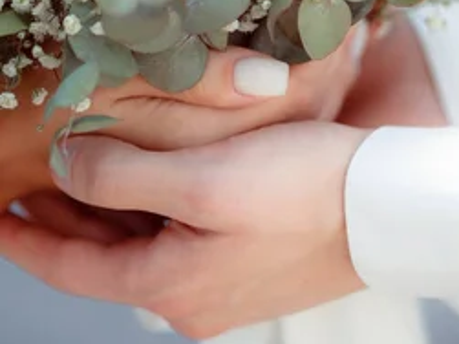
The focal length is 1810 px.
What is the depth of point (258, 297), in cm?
82.7
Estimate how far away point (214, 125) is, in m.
0.818
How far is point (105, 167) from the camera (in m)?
0.810
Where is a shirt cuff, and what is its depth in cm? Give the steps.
Pixel: (416, 211)
Edges: (405, 129), (426, 295)
Size in pixels = √((426 − 405)² + (295 − 129)²) = 167 px
True size ≈ 7.3 cm
Distance = focal length × true size ÷ size in pixels = 1810 × 7.3 ÷ 167 = 79.1 cm
